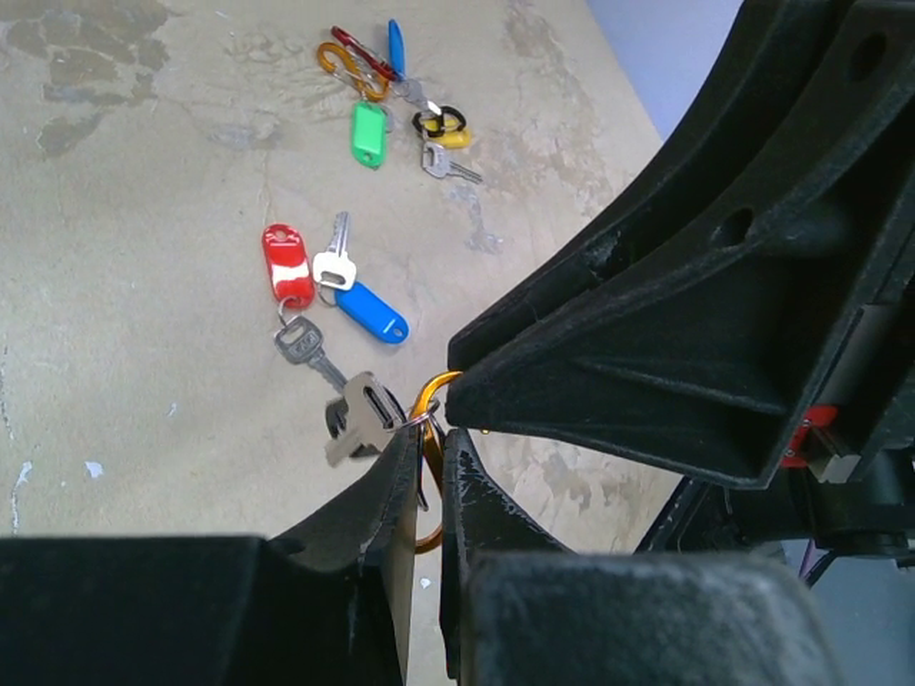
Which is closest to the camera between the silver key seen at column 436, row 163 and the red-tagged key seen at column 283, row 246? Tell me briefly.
Should be the red-tagged key.
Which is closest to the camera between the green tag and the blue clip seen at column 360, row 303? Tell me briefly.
Should be the blue clip.
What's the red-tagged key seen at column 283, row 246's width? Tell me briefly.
Maybe 21mm.
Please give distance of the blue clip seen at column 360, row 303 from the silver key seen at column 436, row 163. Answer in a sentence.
I'd say 135mm.
